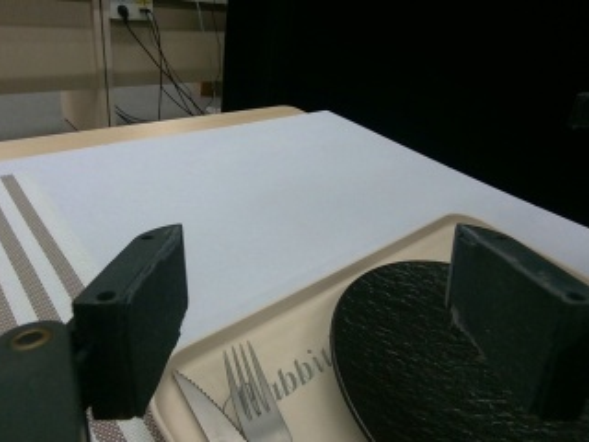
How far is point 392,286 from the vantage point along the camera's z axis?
309 millimetres

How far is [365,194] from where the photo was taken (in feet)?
1.58

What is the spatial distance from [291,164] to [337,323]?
29.2 cm

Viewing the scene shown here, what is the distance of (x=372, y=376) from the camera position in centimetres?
23.7

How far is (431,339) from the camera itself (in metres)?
0.28

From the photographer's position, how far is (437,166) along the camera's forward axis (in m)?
0.59

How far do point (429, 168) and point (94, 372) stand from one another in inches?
22.48

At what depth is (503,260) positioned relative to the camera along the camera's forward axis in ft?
0.27

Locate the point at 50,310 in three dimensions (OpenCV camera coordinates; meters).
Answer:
(-0.163, 0.060, 0.262)

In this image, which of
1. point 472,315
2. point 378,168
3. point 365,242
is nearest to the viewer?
point 472,315

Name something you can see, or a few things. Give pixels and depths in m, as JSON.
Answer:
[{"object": "fork", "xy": [251, 395], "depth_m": 0.233}, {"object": "plate", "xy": [420, 350], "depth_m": 0.271}]

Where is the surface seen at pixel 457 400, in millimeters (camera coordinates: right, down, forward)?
(98, 109, 242)

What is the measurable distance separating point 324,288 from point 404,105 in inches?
35.76

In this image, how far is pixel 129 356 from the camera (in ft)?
0.23

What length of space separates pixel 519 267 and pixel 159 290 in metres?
0.07

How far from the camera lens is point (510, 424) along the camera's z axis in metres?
0.23

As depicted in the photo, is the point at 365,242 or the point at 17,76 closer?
the point at 365,242

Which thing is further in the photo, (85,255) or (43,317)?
(85,255)
